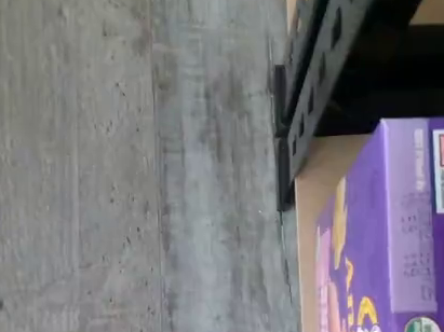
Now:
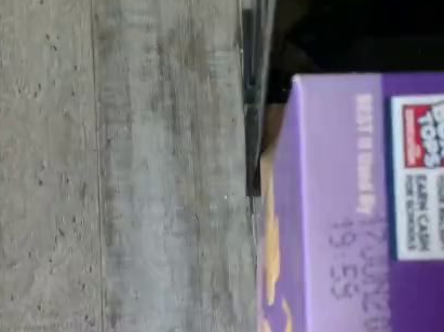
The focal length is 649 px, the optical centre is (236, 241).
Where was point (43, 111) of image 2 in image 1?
[114, 143]
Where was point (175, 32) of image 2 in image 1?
[219, 81]
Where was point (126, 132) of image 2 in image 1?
[180, 159]
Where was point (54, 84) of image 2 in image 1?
[122, 122]
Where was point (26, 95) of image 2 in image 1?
[100, 130]
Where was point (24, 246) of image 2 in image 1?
[98, 250]
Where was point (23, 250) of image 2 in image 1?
[97, 254]
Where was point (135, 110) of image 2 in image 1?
[187, 142]
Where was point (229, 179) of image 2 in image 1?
[263, 197]
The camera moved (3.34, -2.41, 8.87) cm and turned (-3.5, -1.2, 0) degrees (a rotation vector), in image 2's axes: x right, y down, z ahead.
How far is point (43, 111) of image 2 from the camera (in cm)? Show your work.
Match in image 1: (114, 143)
Lens distortion: small
Corrected for the turn = (114, 143) rotated by (3.5, 1.2, 0) degrees = (127, 102)
Shift in x = 127 − 43 = 84 px
Pixels from centre = 127 − 236 = -109 px
Depth = (focal length × move right − pixels from centre × move ahead) ÷ shift = (649 × 3.34 − (-109) × 8.87) ÷ 84 = (2167.66 − (-966.83)) ÷ 84 = 3134.49 ÷ 84 = 37.3 cm
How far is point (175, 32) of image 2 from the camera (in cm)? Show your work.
Match in image 1: (219, 81)
Lens distortion: small
Corrected for the turn = (219, 81) rotated by (3.5, 1.2, 0) degrees = (232, 38)
Shift in x = 232 − 175 = 57 px
Pixels from centre = 232 − 236 = -4 px
Depth = (focal length × move right − pixels from centre × move ahead) ÷ shift = (649 × 3.34 − (-4) × 8.87) ÷ 57 = (2167.66 − (-35.48)) ÷ 57 = 2203.14 ÷ 57 = 38.7 cm
